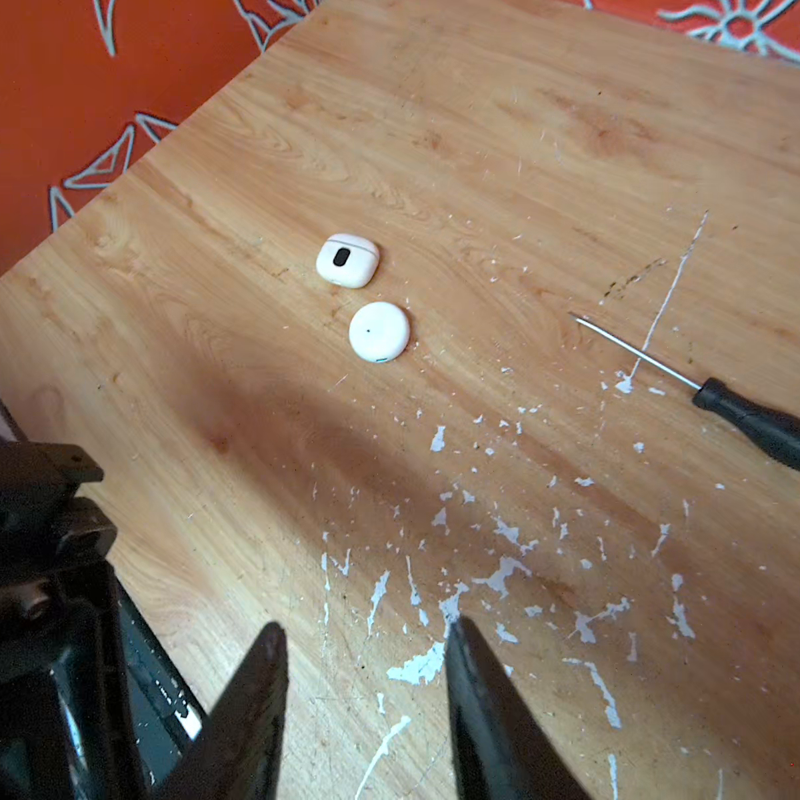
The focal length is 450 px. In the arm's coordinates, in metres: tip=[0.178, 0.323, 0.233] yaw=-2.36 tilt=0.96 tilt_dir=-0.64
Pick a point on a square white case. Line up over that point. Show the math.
Square white case: pixel (347, 261)
Going straight down, the gripper lands at: (436, 635)
Gap right in the image ≈ -0.055 m
Gap up in the image ≈ 0.271 m
Image right, in the arm's axes = (cos(yaw), sin(yaw)) = (cos(-2.36), sin(-2.36)) = (-0.710, -0.704)
Image up, in the arm's axes = (-sin(yaw), cos(yaw)) = (0.704, -0.710)
Move = gap right × image right + gap up × image up = -0.055 × (-0.710, -0.704) + 0.271 × (0.704, -0.710) = (0.230, -0.154) m
New position = tip + move = (0.178, 0.323) + (0.230, -0.154) = (0.408, 0.169) m
Length of the move = √(0.230² + (-0.154)²) = 0.277 m
Already lined up (within 0.02 m)? 0.277 ≥ 0.02, so no
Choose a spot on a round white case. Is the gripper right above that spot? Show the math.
Round white case: pixel (379, 331)
Going straight down, the gripper lands at: (436, 635)
Gap right in the image ≈ -0.030 m
Gap up in the image ≈ 0.203 m
Image right, in the arm's axes = (cos(yaw), sin(yaw)) = (cos(-2.36), sin(-2.36)) = (-0.710, -0.704)
Image up, in the arm's axes = (-sin(yaw), cos(yaw)) = (0.704, -0.710)
Move = gap right × image right + gap up × image up = -0.030 × (-0.710, -0.704) + 0.203 × (0.704, -0.710) = (0.164, -0.123) m
New position = tip + move = (0.178, 0.323) + (0.164, -0.123) = (0.342, 0.200) m
Length of the move = √(0.164² + (-0.123)²) = 0.205 m
Lined up (within 0.02 m)? 0.205 ≥ 0.02, so no
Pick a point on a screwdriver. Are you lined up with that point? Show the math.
Screwdriver: pixel (769, 429)
Going straight down, the gripper lands at: (436, 635)
Gap right in the image ≈ 0.216 m
Gap up in the image ≈ 0.107 m
Image right, in the arm's axes = (cos(yaw), sin(yaw)) = (cos(-2.36), sin(-2.36)) = (-0.710, -0.704)
Image up, in the arm's axes = (-sin(yaw), cos(yaw)) = (0.704, -0.710)
Move = gap right × image right + gap up × image up = 0.216 × (-0.710, -0.704) + 0.107 × (0.704, -0.710) = (-0.078, -0.228) m
New position = tip + move = (0.178, 0.323) + (-0.078, -0.228) = (0.100, 0.095) m
Length of the move = √((-0.078)² + (-0.228)²) = 0.241 m
Lined up (within 0.02 m)? 0.241 ≥ 0.02, so no
